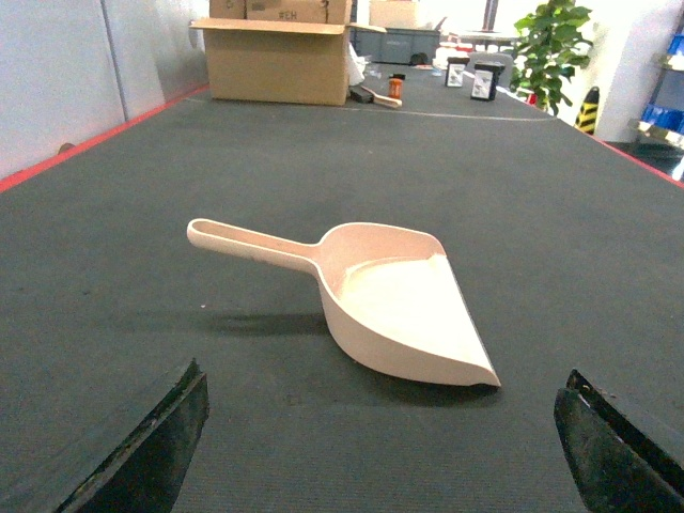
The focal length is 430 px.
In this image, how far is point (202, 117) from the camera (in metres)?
1.304

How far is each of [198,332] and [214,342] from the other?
23mm

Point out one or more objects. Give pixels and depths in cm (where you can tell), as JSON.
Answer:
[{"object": "dark bench", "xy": [321, 159], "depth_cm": 94.3}, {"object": "cardboard box", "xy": [280, 60]}, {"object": "tray", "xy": [401, 305], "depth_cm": 45.7}]

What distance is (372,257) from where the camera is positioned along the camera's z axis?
52.2cm

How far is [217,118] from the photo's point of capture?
1296 millimetres

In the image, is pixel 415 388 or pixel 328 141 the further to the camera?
pixel 328 141

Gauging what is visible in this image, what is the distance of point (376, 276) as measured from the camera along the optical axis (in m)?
0.502

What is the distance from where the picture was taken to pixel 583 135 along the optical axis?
1219 mm

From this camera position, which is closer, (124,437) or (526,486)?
(124,437)

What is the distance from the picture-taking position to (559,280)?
0.522m

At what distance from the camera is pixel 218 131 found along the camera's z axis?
1145 mm

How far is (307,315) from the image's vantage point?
43.8cm

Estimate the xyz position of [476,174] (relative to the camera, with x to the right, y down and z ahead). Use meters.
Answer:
(0.252, -0.188, 0.881)

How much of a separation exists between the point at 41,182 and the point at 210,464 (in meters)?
0.693

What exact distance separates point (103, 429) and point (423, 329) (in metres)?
0.365

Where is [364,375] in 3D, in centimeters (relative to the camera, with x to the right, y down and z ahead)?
(1.0, 9.4, 37.0)

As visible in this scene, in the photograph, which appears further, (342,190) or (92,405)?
(342,190)

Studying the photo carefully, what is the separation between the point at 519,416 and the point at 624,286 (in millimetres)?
277
